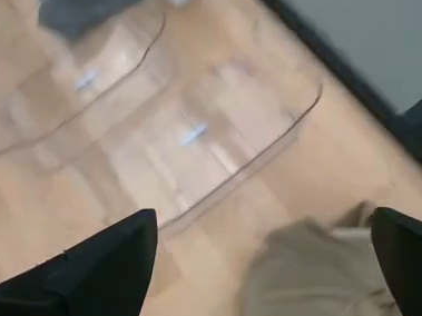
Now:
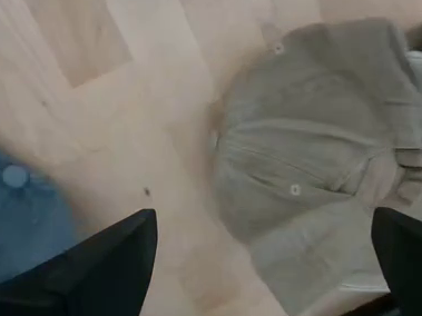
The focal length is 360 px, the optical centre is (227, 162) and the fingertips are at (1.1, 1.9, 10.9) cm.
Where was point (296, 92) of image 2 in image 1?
[287, 269]
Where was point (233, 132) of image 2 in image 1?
[252, 307]
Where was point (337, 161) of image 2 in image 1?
[330, 313]
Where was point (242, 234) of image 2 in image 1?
out of view
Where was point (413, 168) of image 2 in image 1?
[388, 305]
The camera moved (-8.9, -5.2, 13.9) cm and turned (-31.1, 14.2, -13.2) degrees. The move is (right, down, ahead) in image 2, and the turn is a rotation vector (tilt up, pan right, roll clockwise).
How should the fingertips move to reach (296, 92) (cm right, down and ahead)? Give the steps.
In image 1: (287, 269)
Lens distortion: small
Corrected for the turn = (287, 269) rotated by (31.1, -14.2, 13.2) degrees = (193, 69)
Parallax in x = 193 - 296 = -103 px
Pixels from centre = 193 - 227 = -34 px
Depth = (focal length · move right - pixels from centre · move ahead) / parallax = (360 · (-8.9) - (-34) · 13.9) / (-103) = (-3204 - (-472.6)) / (-103) = -2731.4 / (-103) = 26.5 cm
Right of the camera = (x - centre x) · depth / focal length = (296 - 227) · 26.5 / 360 = 5.1 cm
Down from the camera = (y - centre y) · depth / focal length = (92 - 162) · 26.5 / 360 = -5.2 cm
From the fingertips = (right, down, depth) - fingertips = (5.1, -5.2, 26.5) - (1.1, 1.9, 10.9) = (4.0, -7.1, 15.6) cm
Between the fingers? no
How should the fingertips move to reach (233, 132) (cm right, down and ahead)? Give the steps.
In image 1: (252, 307)
Lens distortion: small
Corrected for the turn = (252, 307) rotated by (31.1, -14.2, 13.2) degrees = (152, 97)
Parallax in x = 152 - 233 = -81 px
Pixels from centre = 152 - 227 = -75 px
Depth = (focal length · move right - pixels from centre · move ahead) / parallax = (360 · (-8.9) - (-75) · 13.9) / (-81) = (-3204 - (-1042.5)) / (-81) = -2161.5 / (-81) = 26.7 cm
Right of the camera = (x - centre x) · depth / focal length = (233 - 227) · 26.7 / 360 = 0.4 cm
Down from the camera = (y - centre y) · depth / focal length = (132 - 162) · 26.7 / 360 = -2.2 cm
From the fingertips = (right, down, depth) - fingertips = (0.4, -2.2, 26.7) - (1.1, 1.9, 10.9) = (-0.7, -4.1, 15.8) cm
Between the fingers? no
